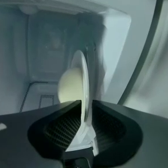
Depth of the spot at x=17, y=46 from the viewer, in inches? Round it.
9
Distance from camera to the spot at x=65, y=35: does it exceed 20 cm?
yep
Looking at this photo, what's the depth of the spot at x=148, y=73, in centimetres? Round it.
10
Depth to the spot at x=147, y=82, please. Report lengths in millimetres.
101
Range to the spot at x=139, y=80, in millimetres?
112
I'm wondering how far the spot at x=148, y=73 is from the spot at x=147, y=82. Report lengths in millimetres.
12
